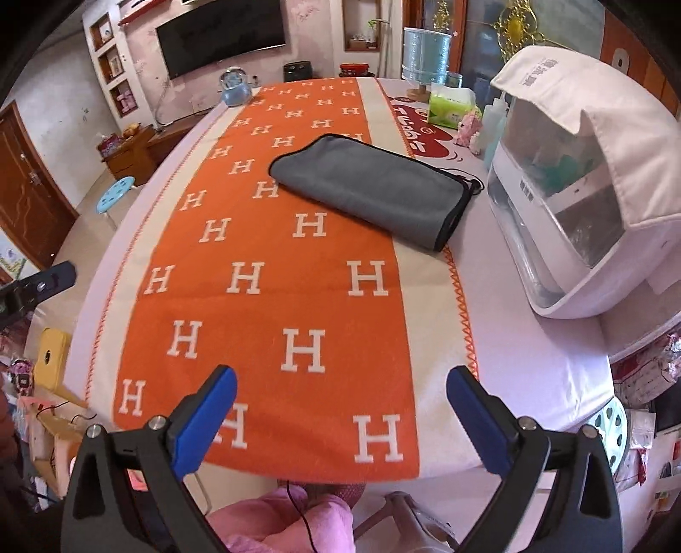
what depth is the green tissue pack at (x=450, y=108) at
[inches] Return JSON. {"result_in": 18.5}
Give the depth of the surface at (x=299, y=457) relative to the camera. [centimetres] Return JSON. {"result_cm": 20.8}
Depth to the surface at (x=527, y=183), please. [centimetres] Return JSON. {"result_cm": 22.4}
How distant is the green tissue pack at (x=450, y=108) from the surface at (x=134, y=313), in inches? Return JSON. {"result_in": 29.9}
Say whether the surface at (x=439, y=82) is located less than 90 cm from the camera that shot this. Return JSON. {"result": true}
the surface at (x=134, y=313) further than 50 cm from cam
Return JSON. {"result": false}
